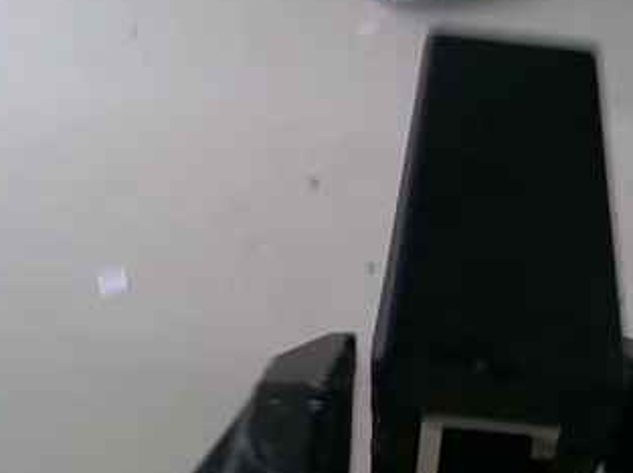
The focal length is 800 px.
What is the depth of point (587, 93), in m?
0.10
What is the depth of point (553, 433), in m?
0.08
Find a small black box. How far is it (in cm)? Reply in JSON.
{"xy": [498, 334], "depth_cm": 7.6}
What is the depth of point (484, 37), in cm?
10.0
